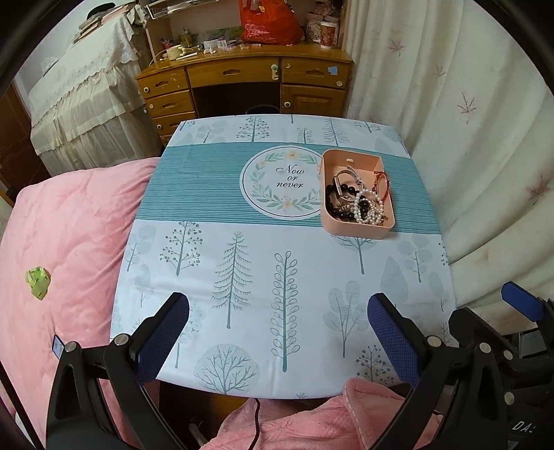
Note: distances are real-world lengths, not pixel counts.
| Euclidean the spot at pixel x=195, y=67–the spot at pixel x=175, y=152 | 29.0 inches. |
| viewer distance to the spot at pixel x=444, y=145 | 12.9 inches. |
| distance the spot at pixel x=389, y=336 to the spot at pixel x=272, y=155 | 17.6 inches. |
